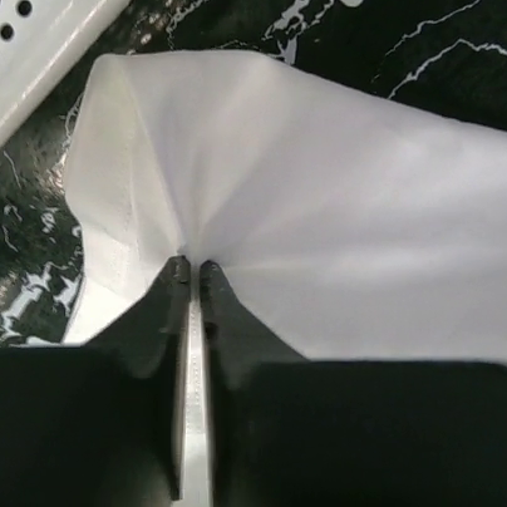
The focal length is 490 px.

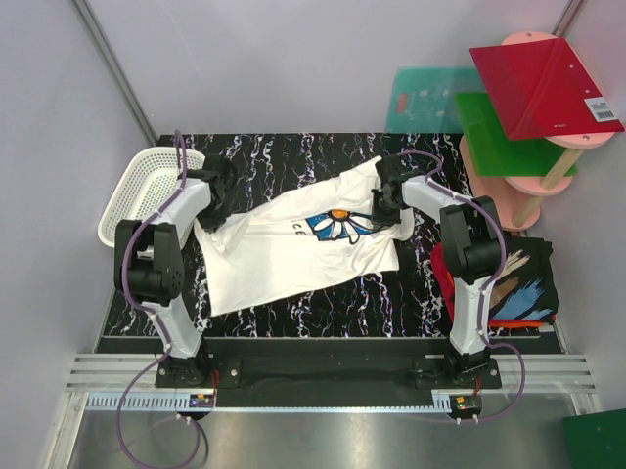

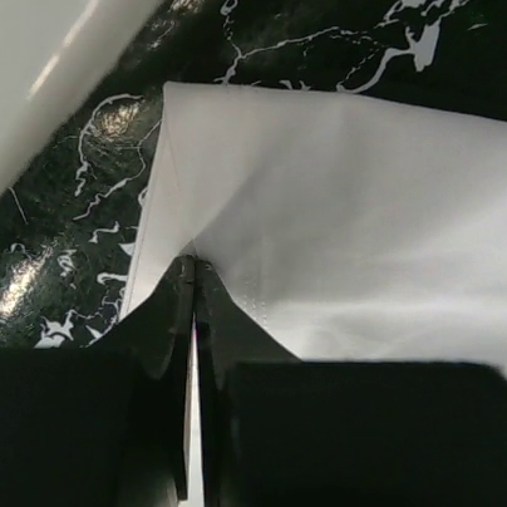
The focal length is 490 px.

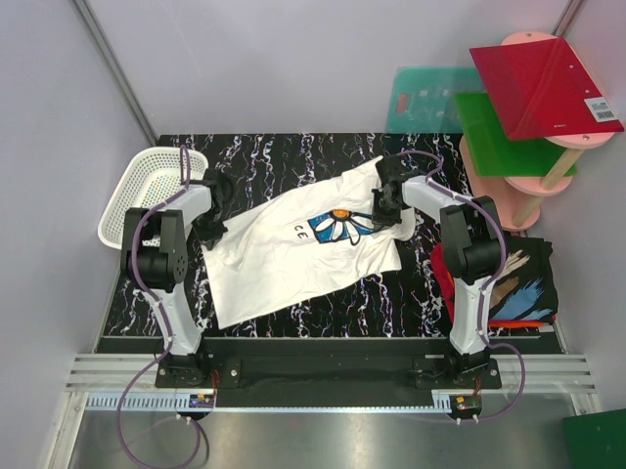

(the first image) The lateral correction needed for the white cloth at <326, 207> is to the right.
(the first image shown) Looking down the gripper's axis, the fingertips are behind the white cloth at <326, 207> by 3.7 cm.
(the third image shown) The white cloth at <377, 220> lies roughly 5.5 cm from the fingertips.
